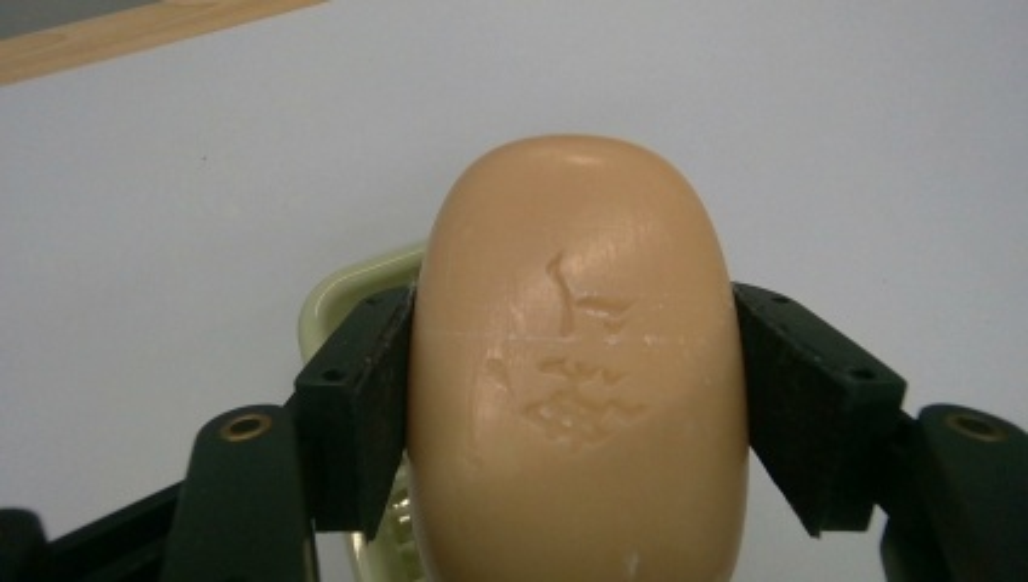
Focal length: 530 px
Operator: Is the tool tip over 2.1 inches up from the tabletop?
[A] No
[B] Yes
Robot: [B]
